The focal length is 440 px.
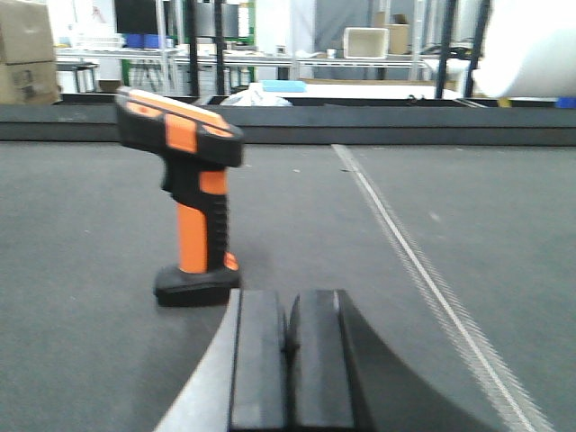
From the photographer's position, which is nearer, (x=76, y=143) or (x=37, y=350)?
(x=37, y=350)

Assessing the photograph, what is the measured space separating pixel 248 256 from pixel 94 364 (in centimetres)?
20.3

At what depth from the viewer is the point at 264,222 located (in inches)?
23.33

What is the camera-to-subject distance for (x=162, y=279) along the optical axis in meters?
0.407

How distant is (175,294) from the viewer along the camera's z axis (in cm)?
40.3

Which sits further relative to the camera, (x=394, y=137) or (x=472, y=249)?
(x=394, y=137)

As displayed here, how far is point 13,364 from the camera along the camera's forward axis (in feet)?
1.100

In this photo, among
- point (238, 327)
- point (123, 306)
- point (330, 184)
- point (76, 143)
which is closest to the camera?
point (238, 327)

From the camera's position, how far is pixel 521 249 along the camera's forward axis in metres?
0.530

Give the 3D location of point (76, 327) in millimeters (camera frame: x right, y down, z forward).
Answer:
(-175, 104, 378)

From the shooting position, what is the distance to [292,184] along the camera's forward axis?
29.09 inches

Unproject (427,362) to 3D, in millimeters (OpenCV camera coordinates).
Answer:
(109, 123, 347)

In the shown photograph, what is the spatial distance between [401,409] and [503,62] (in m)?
1.657

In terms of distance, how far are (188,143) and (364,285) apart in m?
0.225

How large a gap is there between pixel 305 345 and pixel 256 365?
0.012m

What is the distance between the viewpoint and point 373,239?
54.8 centimetres

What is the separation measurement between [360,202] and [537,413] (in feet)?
1.290

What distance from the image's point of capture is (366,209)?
0.642 m

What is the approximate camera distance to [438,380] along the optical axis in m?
0.328

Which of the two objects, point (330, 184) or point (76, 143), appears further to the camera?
point (76, 143)

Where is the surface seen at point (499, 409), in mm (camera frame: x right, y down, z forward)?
(145, 140, 305)

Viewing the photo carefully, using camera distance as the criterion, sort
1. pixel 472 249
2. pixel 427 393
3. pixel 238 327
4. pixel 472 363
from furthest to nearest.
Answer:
pixel 472 249
pixel 472 363
pixel 238 327
pixel 427 393

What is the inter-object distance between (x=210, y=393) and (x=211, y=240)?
0.326 metres
